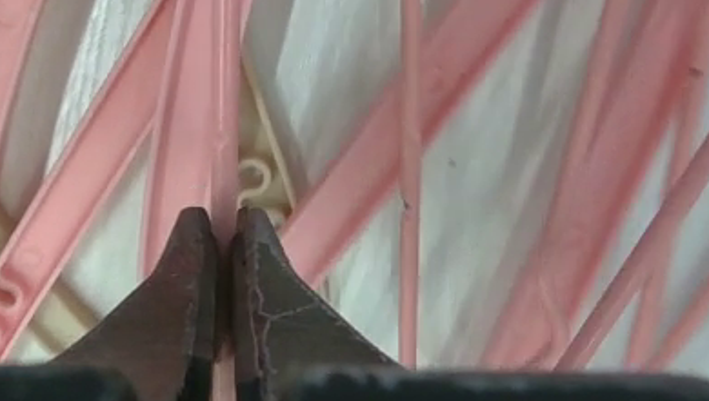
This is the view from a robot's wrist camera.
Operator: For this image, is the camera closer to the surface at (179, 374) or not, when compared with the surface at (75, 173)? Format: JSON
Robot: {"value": true}
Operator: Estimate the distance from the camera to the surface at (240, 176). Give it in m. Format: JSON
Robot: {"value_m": 0.195}
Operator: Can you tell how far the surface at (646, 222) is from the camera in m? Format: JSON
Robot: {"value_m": 0.210}
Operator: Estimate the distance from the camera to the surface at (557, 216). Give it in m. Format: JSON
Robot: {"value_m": 0.208}
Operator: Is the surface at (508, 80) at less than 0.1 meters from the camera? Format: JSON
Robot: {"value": false}
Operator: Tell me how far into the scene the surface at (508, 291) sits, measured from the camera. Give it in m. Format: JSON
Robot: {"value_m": 0.215}
